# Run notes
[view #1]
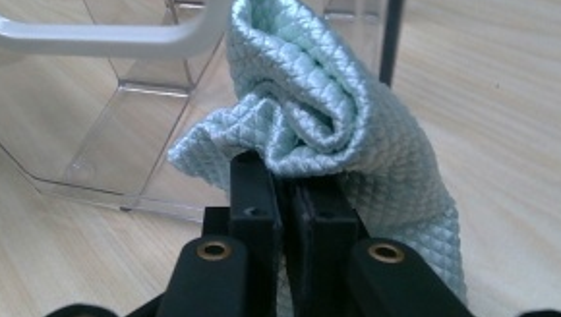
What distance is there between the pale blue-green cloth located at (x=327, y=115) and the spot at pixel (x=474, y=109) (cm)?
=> Measured point to point, the pale blue-green cloth located at (x=327, y=115) and the spot at pixel (x=474, y=109) are 14.2 cm apart.
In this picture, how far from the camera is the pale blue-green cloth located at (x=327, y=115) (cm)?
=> The distance between the lens and the pale blue-green cloth located at (x=327, y=115) is 8.8 cm.
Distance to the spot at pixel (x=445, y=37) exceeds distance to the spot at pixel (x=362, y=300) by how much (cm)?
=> With the spot at pixel (x=362, y=300) set to zero depth, the spot at pixel (x=445, y=37) sits at 17.6 cm.
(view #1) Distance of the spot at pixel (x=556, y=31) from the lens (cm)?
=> Measured from the camera, the spot at pixel (x=556, y=31) is 23.6 cm away.
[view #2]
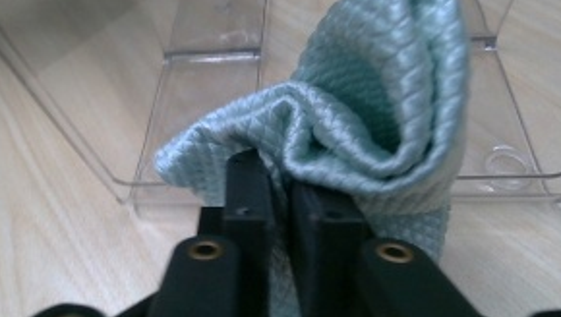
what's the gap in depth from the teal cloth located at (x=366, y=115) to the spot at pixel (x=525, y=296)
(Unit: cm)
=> The additional distance from the camera to the spot at pixel (x=525, y=296), beyond the teal cloth located at (x=366, y=115), is 3.8 cm.
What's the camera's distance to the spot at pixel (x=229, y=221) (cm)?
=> From the look of it, the spot at pixel (x=229, y=221) is 7.3 cm from the camera.
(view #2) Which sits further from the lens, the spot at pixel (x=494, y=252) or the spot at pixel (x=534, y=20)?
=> In terms of distance to the camera, between the spot at pixel (x=534, y=20) and the spot at pixel (x=494, y=252) the larger belongs to the spot at pixel (x=534, y=20).
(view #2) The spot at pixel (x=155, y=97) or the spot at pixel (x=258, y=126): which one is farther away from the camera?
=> Of the spot at pixel (x=155, y=97) and the spot at pixel (x=258, y=126), the one sitting further away is the spot at pixel (x=155, y=97).
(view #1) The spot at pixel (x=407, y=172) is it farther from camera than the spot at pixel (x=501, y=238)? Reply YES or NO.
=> NO
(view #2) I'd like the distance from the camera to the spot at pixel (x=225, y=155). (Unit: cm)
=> From the look of it, the spot at pixel (x=225, y=155) is 10.3 cm from the camera.
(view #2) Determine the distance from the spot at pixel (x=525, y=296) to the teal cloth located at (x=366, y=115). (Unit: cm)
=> Measured in 3D, the distance from the spot at pixel (x=525, y=296) to the teal cloth located at (x=366, y=115) is 8.1 cm.
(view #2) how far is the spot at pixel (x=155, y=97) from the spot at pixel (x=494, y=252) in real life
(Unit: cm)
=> The straight-line distance between the spot at pixel (x=494, y=252) and the spot at pixel (x=155, y=97) is 14.4 cm.
